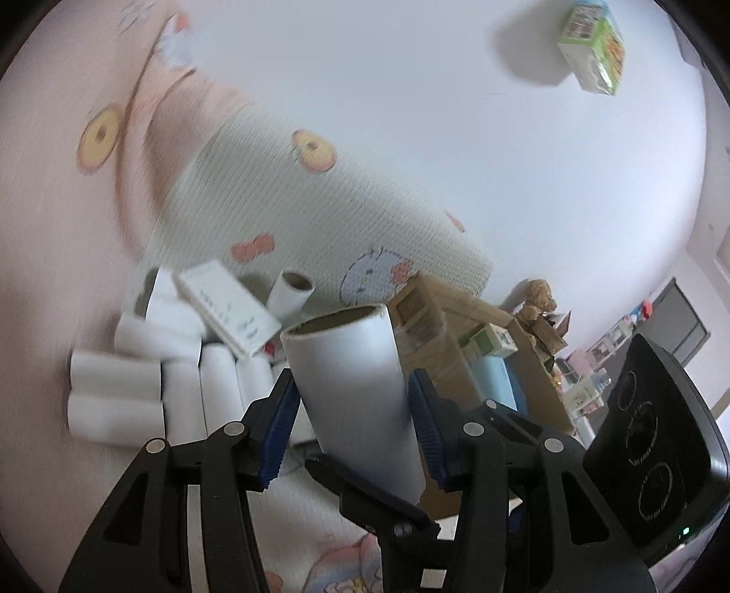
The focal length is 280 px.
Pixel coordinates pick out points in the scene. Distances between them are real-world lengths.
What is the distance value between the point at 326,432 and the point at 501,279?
2.634 feet

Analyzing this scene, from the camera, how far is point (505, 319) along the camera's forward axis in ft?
1.466

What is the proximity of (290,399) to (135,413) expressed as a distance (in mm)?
186

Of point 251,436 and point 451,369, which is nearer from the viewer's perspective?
point 251,436

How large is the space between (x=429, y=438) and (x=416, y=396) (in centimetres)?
2.3

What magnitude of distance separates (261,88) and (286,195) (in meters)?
0.178

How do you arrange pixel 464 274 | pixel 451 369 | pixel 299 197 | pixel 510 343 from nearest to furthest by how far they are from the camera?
pixel 451 369 → pixel 299 197 → pixel 510 343 → pixel 464 274

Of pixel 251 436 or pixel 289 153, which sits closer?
pixel 251 436

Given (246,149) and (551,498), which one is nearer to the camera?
(551,498)

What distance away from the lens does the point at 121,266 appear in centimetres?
23.9

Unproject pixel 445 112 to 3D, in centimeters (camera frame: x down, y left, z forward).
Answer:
(-31.7, -14.4, 37.2)

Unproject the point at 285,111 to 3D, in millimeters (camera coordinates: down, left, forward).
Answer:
(-232, 90, 274)

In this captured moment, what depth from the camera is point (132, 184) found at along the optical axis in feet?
0.674

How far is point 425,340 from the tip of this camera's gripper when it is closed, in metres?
0.143

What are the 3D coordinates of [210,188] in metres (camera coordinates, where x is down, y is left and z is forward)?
(-0.126, 0.165, 0.260)

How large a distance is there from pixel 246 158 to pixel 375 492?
304mm

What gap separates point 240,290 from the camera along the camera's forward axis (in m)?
0.326

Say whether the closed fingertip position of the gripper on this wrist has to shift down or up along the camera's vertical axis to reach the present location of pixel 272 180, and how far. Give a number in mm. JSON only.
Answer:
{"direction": "up", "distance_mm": 170}

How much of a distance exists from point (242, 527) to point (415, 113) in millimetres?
492

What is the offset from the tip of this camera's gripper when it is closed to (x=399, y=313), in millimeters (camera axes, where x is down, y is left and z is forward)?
(-23, -43, 166)

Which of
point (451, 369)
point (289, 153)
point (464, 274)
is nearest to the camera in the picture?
point (451, 369)

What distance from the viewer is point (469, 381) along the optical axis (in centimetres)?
21.6

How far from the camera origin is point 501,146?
0.439 metres

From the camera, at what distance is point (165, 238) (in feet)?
0.908

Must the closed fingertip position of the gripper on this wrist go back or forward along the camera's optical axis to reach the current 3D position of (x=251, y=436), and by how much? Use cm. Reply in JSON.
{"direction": "back", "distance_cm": 5.5}

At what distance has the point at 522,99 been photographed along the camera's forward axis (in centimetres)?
36.2

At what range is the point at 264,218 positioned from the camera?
1.019 ft
